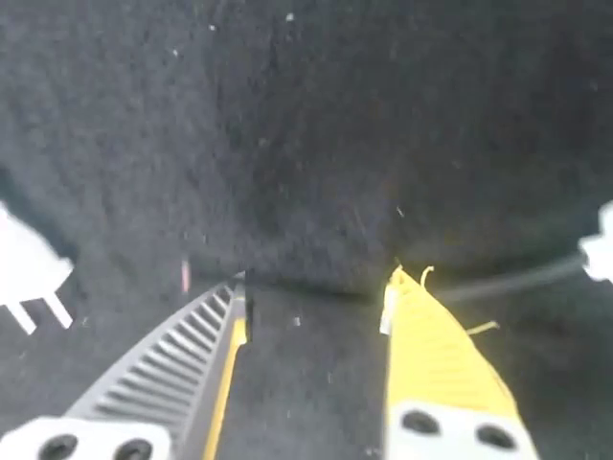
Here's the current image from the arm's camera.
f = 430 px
Work out whether the surface at x=51, y=333 or the surface at x=169, y=121 is the more distant one. Answer in a sentence.
My answer is the surface at x=51, y=333.

Estimate depth: the white two-prong plug at x=30, y=279. Answer in a sentence.
The depth is 12.6 centimeters.

Along the viewing direction, how far away is the surface at x=527, y=156? Tell me briefly.
Roughly 12.7 centimeters.

How far away from the viewer does the surface at x=139, y=82 sit? Answer in a sentence.
The surface at x=139, y=82 sits about 11.5 centimeters away.

What is the direct line distance between the surface at x=587, y=316 and the white two-prong plug at x=30, y=279? Tell me briefly.
Estimated: 18.0 centimeters.

Could you estimate how far the surface at x=449, y=345 is from the camera? Tell me briefly.
About 9.6 centimeters from the camera.

